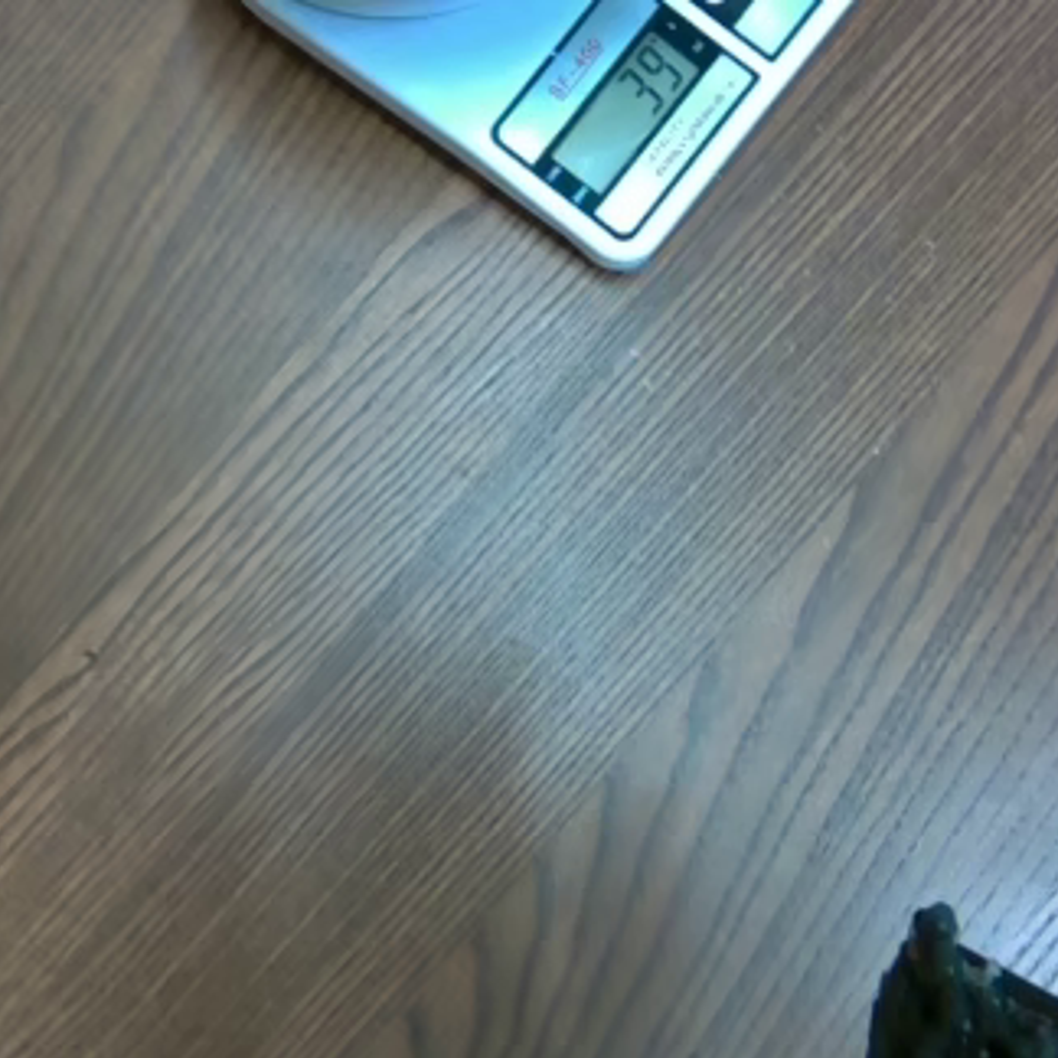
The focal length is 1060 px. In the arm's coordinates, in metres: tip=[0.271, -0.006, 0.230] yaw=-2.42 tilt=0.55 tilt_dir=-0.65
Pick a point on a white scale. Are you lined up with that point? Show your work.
White scale: at (595, 99)
Where the gripper would land: (469, 765)
Gap right in the picture: about 0.039 m
Gap up in the picture: about 0.208 m
Picture right, in the arm's axes = (cos(yaw), sin(yaw)) = (cos(-2.42), sin(-2.42)) = (-0.751, -0.661)
Picture up, in the arm's axes = (-sin(yaw), cos(yaw)) = (0.661, -0.751)
Move = gap right * picture right + gap up * picture up = 0.039 * (-0.751, -0.661) + 0.208 * (0.661, -0.751) = (0.108, -0.182) m
New position = tip + move = (0.271, -0.006) + (0.108, -0.182) = (0.379, -0.188) m
Length of the move = sqrt(0.108^2 + (-0.182)^2) = 0.212 m
Lined up (within 0.02 m)? 0.212 >= 0.02, so no
